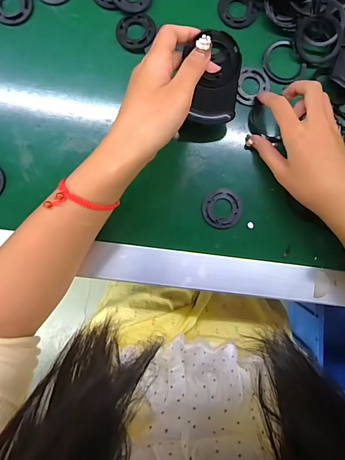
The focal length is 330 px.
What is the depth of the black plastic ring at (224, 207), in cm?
36.0
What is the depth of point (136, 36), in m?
0.36
